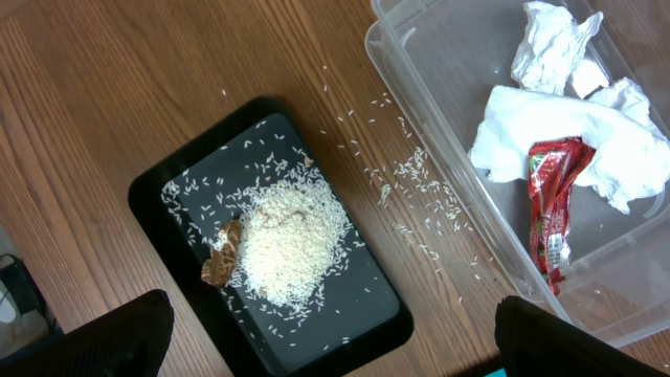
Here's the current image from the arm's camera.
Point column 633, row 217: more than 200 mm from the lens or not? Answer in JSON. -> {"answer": true}
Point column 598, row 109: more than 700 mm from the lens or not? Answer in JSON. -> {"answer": false}
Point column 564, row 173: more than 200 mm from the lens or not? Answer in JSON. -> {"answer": true}
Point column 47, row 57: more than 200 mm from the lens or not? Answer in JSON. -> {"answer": true}
